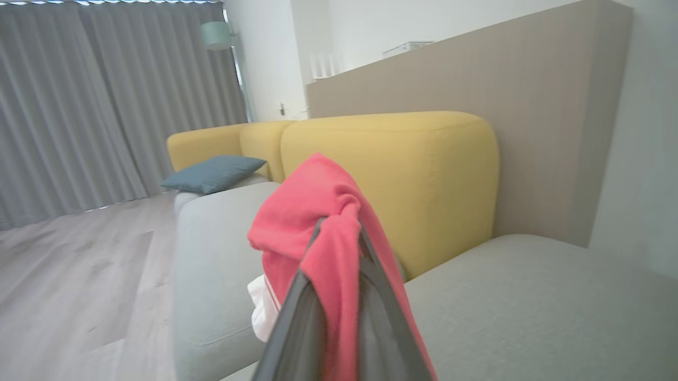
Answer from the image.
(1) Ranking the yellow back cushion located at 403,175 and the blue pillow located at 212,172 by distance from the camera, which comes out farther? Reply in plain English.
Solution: Measured from the camera, the farther of the yellow back cushion located at 403,175 and the blue pillow located at 212,172 is the blue pillow.
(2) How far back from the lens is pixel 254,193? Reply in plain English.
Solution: The distance between the lens and pixel 254,193 is 1.30 meters.
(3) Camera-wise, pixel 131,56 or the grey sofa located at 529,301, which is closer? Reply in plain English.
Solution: Looking at pixel 131,56 and the grey sofa located at 529,301, what sits nearer the lens is the grey sofa located at 529,301.
